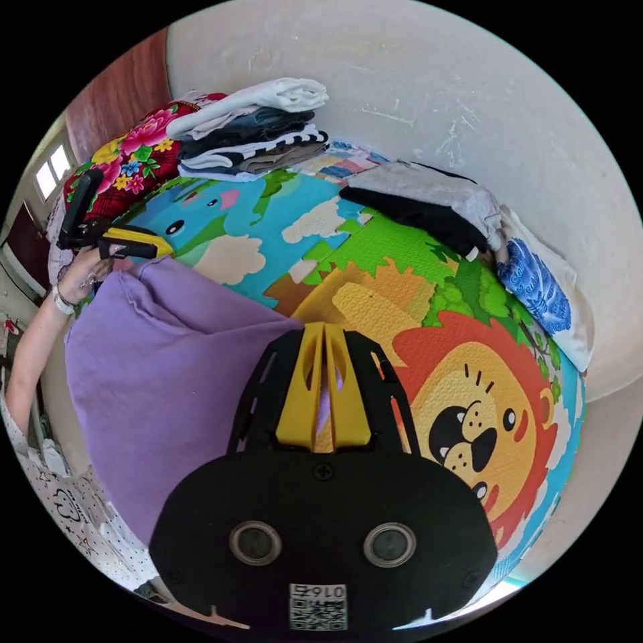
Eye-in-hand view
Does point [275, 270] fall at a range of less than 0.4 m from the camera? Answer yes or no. yes
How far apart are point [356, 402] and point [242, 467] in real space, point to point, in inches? I'd say 2 in.
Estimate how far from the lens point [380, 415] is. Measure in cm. About 7 cm.
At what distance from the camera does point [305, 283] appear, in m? Roughly 0.23 m from the viewpoint.
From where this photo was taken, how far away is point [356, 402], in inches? Roughly 3 in from the viewpoint.
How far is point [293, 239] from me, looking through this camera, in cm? Somewhere near 26 cm.
